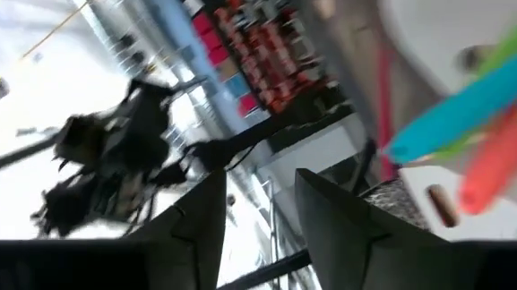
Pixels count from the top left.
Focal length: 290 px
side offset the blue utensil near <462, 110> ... 9 centimeters right.
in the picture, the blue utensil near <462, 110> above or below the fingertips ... Above.
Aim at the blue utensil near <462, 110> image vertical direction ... Up.
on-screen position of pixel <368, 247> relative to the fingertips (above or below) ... Below.
